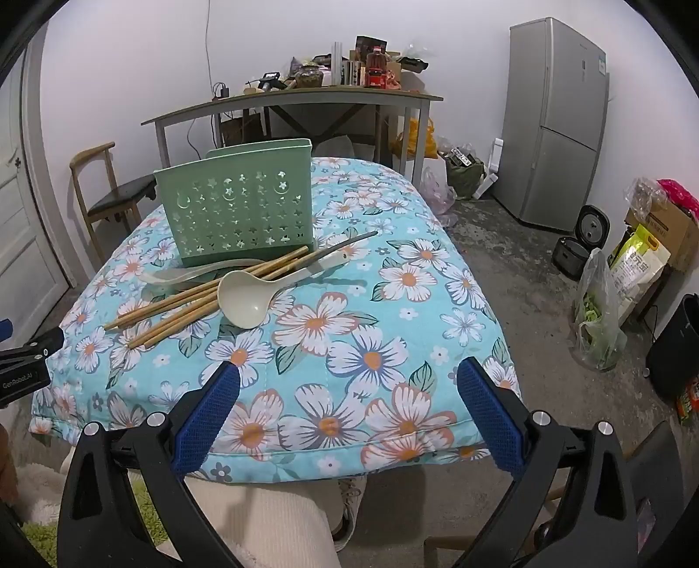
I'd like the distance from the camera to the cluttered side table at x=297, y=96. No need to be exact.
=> 29 in from the camera.
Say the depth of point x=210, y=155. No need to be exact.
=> 11 in, roughly.
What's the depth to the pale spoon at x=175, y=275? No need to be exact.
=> 12 in or so.
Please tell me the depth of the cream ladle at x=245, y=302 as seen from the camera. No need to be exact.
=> That's 10 in.
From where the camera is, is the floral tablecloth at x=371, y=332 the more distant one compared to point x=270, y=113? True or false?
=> false
